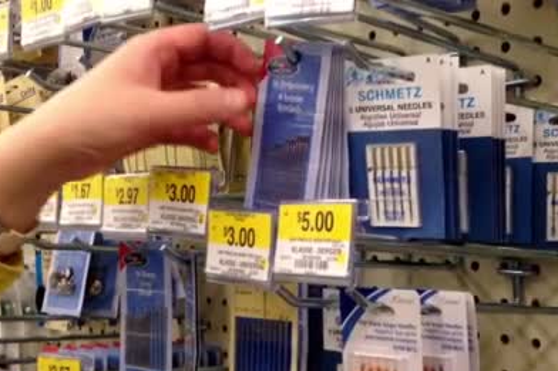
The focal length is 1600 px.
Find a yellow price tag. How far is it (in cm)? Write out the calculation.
Position in the image: (316, 222)
Edge pixels: (279, 222), (353, 221)
Apparent span = sqrt((353 - 279)^2 + (222 - 221)^2) = 74 px
Real span: about 4.0 cm
Distance = focal length * real span / apparent span = 1600 * 4.0 / 74 = 86.5 cm
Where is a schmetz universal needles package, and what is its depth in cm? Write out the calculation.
Position in the image: (403, 149)
Edge pixels: (393, 58), (414, 238)
Apparent span = sqrt((414 - 393)^2 + (238 - 58)^2) = 181 px
Real span: about 10.3 cm
Distance = focal length * real span / apparent span = 1600 * 10.3 / 181 = 91.0 cm
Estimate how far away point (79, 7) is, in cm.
101.9
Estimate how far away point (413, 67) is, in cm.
91.7
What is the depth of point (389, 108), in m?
0.921
